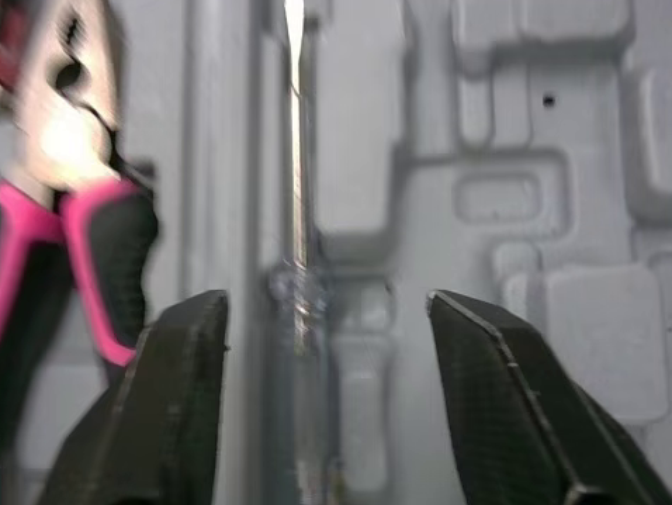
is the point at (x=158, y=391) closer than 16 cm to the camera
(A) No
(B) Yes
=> B
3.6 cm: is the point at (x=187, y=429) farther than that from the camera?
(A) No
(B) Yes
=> B
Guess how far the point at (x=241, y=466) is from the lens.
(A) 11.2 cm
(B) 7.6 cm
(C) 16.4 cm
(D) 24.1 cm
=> A
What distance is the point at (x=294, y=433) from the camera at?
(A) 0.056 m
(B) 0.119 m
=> B
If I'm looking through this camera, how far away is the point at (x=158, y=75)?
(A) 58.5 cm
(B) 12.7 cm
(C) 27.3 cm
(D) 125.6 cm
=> B
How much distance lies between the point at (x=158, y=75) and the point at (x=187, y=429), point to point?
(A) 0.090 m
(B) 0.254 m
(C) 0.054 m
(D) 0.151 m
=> A
